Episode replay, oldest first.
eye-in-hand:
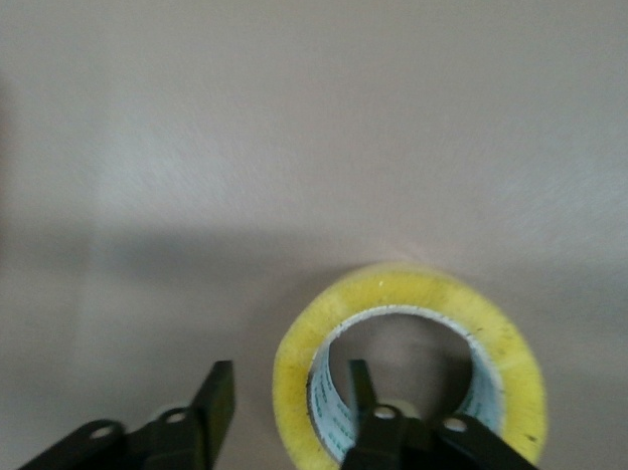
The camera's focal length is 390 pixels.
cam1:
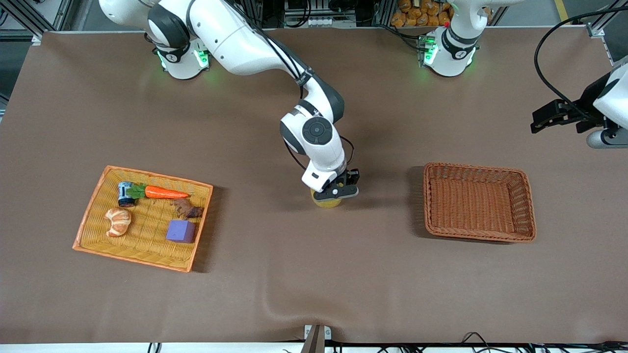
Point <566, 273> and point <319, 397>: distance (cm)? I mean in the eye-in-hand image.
Approximately 13.5 cm.
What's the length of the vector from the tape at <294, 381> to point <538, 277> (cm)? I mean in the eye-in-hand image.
Close to 13.1 cm.
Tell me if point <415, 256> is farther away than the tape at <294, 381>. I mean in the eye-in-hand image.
yes
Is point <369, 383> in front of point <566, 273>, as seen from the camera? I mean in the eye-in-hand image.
yes
